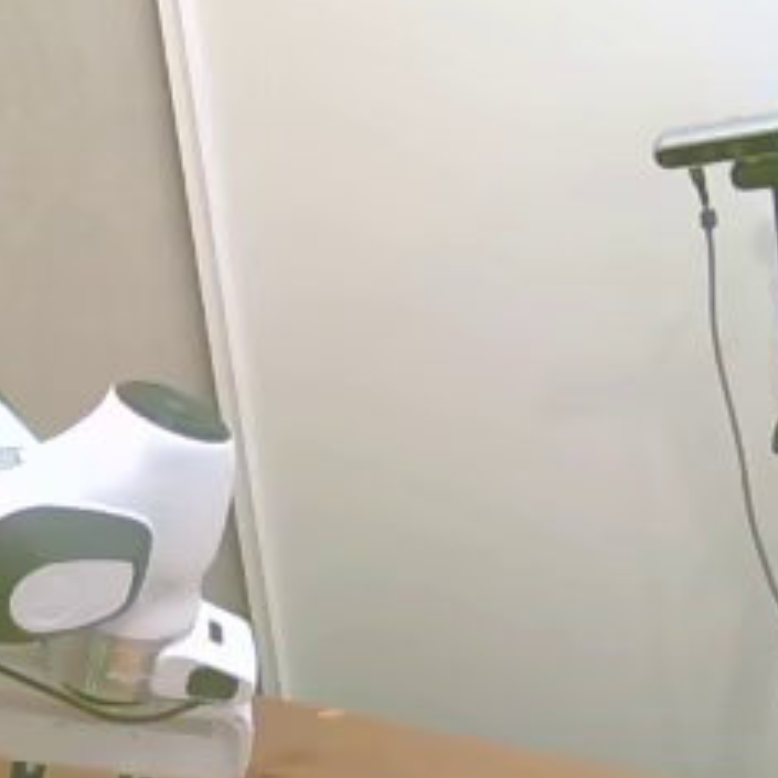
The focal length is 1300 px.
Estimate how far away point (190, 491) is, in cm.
69.9
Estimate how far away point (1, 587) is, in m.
0.641
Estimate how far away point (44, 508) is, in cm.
64.8
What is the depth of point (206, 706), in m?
0.787
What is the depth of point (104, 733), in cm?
80.0
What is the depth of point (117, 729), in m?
0.800
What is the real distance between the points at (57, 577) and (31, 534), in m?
0.028
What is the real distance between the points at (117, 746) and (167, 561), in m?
0.155
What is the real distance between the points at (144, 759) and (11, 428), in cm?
23.4
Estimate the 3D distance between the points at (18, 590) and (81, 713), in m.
0.169
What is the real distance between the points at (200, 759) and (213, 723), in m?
0.028
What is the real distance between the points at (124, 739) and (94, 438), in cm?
21.8
